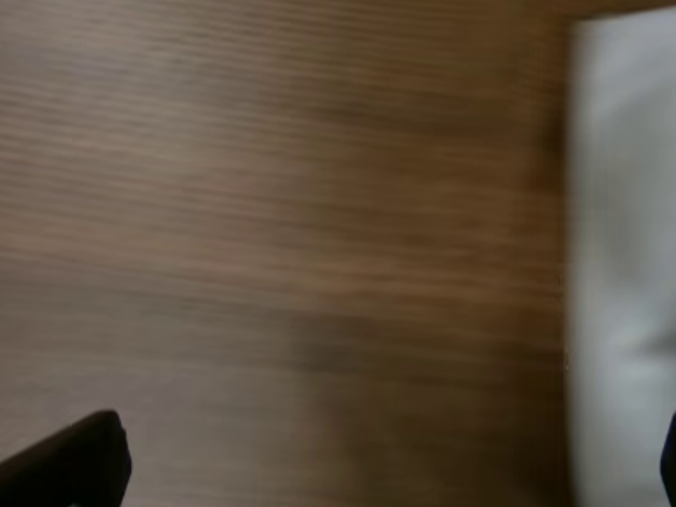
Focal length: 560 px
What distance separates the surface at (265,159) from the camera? Approximately 14.6 cm
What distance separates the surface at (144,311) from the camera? Approximately 15.8 cm
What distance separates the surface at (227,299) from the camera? Approximately 15.5 cm
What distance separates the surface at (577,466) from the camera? Approximately 15.4 cm
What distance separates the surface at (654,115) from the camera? Approximately 13.2 cm
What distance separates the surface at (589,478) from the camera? Approximately 15.4 cm
